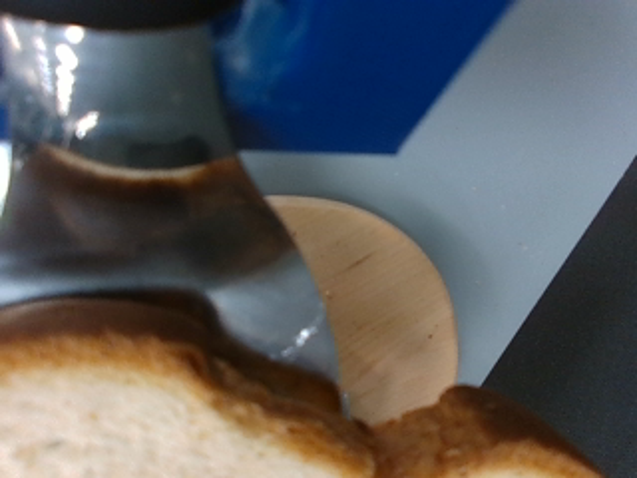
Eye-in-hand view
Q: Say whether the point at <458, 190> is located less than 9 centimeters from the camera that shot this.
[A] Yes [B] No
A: [B]
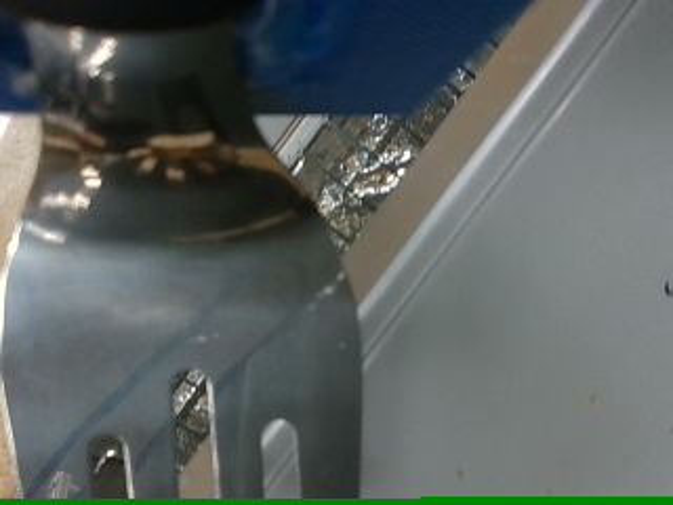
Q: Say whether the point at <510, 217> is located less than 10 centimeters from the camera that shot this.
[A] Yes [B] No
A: [B]
